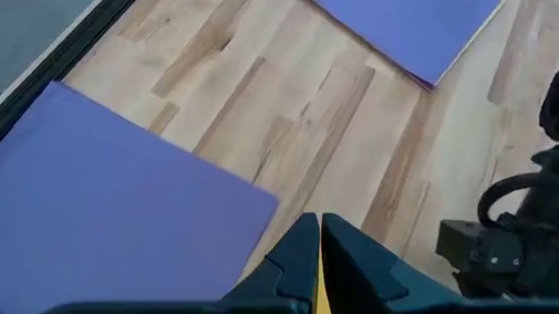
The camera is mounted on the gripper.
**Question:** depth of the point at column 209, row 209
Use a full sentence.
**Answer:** In camera coordinates, the point at column 209, row 209 has a depth of 41.1 cm.

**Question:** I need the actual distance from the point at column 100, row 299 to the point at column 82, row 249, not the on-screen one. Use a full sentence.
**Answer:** The real-world distance between the point at column 100, row 299 and the point at column 82, row 249 is approximately 5.6 cm.

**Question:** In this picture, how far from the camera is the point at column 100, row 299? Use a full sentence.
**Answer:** The z-distance from the camera to the point at column 100, row 299 is 36.6 cm.

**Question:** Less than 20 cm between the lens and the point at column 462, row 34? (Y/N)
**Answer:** N

